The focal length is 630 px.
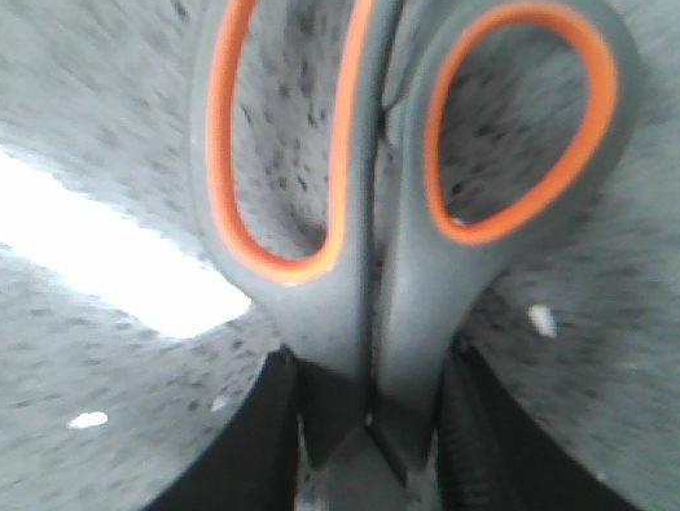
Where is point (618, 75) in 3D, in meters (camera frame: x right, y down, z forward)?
(0.046, -0.029, 0.102)

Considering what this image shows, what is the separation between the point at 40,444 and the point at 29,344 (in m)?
0.023

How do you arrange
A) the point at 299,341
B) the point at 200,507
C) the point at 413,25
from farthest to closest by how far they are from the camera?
the point at 413,25
the point at 299,341
the point at 200,507

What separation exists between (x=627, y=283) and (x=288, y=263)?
0.290ft

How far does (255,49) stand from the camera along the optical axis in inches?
5.49

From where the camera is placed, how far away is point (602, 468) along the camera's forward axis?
153 mm

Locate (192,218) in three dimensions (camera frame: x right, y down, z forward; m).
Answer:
(-0.033, -0.008, 0.144)

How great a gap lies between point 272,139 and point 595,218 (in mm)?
77

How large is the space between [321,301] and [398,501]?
38mm

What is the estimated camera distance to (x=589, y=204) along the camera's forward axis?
14.6 centimetres

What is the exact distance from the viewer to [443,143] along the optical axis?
14.1 cm

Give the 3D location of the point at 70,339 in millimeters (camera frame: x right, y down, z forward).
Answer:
(-60, 19, 148)

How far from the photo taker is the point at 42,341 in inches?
5.83

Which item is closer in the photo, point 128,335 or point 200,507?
point 200,507

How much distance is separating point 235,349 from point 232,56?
70 mm

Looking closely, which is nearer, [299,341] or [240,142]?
[299,341]

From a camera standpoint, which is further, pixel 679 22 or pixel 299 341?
pixel 679 22

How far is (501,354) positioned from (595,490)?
80 millimetres

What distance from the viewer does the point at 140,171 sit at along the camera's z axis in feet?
0.471

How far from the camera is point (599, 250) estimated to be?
147mm

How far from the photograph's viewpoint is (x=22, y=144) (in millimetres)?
143

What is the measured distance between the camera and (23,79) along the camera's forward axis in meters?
0.141

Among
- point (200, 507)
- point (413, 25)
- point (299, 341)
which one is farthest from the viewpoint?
point (413, 25)
